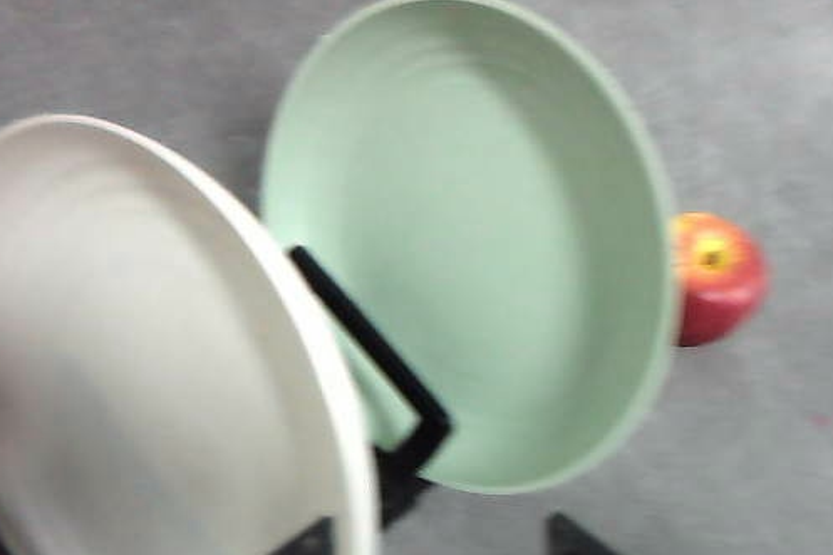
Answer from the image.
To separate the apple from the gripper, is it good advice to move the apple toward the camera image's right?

Yes.

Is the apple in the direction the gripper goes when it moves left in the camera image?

No.

